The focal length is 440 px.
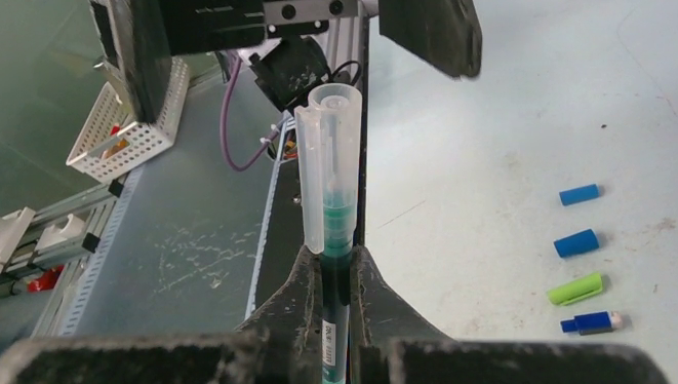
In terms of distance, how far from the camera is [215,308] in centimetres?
53.3

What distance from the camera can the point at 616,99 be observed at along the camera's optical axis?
0.430 metres

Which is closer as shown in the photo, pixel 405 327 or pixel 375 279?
pixel 405 327

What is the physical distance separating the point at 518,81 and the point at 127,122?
0.830 m

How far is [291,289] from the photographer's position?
10.2 cm

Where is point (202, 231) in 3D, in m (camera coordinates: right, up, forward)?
(-0.197, -0.057, 0.638)

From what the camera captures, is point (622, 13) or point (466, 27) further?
point (622, 13)

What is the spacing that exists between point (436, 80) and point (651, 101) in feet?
0.806

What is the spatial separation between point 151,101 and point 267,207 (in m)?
0.495

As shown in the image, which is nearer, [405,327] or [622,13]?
[405,327]

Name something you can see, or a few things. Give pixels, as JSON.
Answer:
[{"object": "green pen", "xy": [330, 347]}]

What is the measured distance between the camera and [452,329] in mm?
379

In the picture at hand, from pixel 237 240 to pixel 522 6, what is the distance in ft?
1.594

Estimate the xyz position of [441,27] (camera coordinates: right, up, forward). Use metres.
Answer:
(0.029, 0.047, 0.127)

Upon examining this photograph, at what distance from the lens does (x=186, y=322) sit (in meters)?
0.543

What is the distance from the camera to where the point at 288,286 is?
105 mm

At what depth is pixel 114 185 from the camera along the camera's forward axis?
84.1 cm

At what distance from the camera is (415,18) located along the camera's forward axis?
14.4 centimetres
